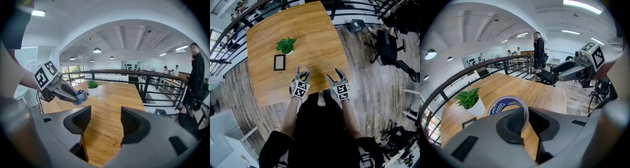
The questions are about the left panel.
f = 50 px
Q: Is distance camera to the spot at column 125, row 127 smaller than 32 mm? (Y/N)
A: N.
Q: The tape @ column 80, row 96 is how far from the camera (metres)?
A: Approximately 0.208 m.
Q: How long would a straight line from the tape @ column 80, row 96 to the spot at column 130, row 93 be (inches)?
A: ~20.0 in
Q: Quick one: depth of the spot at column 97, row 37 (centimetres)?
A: Roughly 259.5 cm from the viewpoint.
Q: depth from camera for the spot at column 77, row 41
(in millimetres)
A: 1336 mm.
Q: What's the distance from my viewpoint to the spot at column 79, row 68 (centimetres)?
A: Estimated at 585.4 cm.
